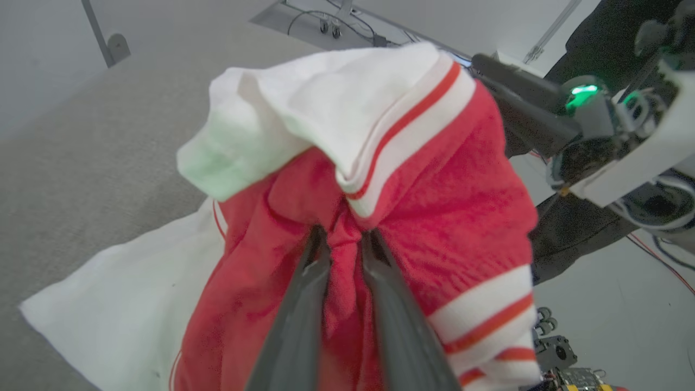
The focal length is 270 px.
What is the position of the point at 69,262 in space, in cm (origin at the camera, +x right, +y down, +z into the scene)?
(-19.3, 5.2, 17.9)

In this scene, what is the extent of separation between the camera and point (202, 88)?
0.330m

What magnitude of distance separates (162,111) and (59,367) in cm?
24.1

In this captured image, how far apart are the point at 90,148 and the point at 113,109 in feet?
0.187

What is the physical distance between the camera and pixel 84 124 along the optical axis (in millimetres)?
252

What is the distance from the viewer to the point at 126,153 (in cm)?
24.4

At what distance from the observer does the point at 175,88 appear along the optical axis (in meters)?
0.318

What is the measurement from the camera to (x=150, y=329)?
15.6cm

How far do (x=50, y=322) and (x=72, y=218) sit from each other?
8.6cm

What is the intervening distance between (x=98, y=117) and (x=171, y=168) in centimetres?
10.3

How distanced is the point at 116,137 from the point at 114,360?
0.202m

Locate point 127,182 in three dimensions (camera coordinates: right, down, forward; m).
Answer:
(-0.188, -0.005, 0.228)

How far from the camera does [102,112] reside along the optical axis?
0.267 m

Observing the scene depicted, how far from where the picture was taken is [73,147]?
0.233m

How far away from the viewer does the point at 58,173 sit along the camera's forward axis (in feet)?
0.706

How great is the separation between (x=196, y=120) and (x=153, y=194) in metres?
0.103

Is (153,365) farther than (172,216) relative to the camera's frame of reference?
No

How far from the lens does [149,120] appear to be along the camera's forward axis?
276 mm

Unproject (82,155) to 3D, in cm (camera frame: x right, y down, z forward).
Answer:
(-23.5, -2.9, 23.1)
